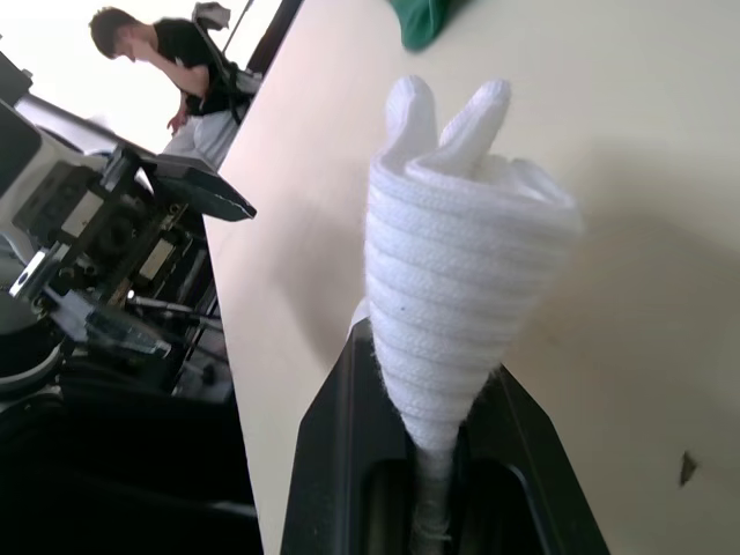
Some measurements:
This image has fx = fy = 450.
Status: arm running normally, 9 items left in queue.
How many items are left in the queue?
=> There are 9 items left in the queue.
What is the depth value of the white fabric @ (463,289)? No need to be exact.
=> About 6 cm
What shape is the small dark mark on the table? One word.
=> Triangular
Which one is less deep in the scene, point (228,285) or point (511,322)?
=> Point (511,322)
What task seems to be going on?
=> Picking up fabric items
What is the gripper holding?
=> The gripper is holding a white ribbed piece of fabric.
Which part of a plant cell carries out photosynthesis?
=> The chloroplast
